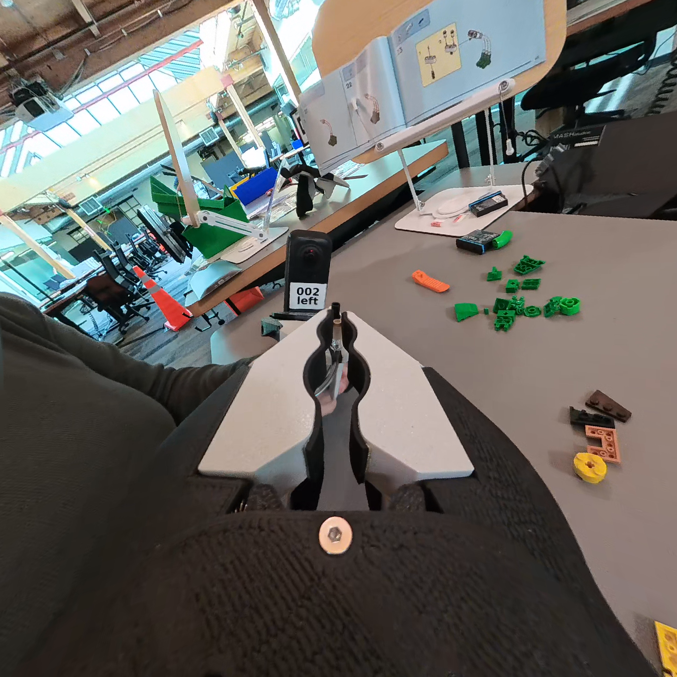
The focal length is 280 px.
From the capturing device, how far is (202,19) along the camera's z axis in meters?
4.478

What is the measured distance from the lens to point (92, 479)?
0.635ft

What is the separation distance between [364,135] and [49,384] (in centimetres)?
56.4

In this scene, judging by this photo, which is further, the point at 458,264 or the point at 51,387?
the point at 458,264

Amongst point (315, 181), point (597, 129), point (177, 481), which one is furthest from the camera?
point (315, 181)

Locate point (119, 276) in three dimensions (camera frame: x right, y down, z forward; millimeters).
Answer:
(-3077, -864, 3988)

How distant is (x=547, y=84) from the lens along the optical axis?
178.7 centimetres

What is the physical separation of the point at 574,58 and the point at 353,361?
6.692ft

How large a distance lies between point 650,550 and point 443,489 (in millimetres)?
196

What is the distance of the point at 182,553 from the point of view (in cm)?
4.8

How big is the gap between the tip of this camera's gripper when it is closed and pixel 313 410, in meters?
0.081

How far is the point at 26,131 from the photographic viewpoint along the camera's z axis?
4.508 meters

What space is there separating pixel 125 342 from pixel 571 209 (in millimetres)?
4500

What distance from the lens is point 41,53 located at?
12.856ft

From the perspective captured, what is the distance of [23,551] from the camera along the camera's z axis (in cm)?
15.2

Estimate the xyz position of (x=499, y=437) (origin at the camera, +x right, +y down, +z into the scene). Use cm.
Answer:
(4.1, 2.5, 7.2)

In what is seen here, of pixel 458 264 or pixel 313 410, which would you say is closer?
pixel 313 410

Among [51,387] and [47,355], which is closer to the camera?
[51,387]

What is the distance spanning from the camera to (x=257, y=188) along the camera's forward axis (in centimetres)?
173.0

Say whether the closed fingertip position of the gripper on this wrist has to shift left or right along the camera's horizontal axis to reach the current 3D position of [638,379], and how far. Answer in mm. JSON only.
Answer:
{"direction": "right", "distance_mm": 231}

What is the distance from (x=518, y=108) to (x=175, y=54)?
235.68 inches

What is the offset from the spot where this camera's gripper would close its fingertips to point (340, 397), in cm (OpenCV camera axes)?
(0.3, 8.4, 18.8)

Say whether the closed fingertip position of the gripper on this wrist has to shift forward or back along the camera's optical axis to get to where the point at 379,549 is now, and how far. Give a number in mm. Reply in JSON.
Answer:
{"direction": "back", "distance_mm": 105}

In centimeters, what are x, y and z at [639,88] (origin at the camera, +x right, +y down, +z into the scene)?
(234.1, -194.6, 221.0)

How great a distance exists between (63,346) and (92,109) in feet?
23.948

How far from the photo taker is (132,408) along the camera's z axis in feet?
0.844

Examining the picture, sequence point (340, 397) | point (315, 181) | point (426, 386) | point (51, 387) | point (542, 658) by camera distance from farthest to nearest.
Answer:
point (315, 181), point (340, 397), point (51, 387), point (426, 386), point (542, 658)
